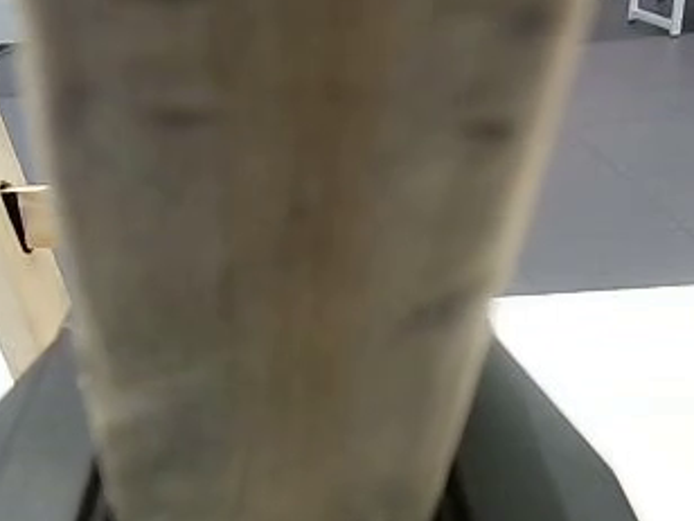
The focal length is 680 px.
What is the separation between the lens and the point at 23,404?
64 mm

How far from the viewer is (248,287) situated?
0.172 feet

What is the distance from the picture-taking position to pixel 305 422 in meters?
0.058

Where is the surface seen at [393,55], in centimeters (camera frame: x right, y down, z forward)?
(0.3, -1.4, 4.5)

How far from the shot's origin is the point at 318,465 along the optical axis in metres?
0.060

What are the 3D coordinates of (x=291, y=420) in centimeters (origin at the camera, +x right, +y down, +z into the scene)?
(-0.5, 1.3, 5.8)

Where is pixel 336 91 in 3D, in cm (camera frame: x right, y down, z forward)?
(-0.1, -1.1, 4.6)

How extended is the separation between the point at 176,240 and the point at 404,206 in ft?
0.056

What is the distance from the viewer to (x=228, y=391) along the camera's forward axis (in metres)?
0.057

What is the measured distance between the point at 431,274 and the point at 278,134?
0.053ft

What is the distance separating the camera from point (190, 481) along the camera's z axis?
59 millimetres

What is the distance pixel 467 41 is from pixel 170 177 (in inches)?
0.88

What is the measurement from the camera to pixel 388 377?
0.057 m

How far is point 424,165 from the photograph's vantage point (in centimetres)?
4.9

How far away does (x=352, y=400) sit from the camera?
58mm
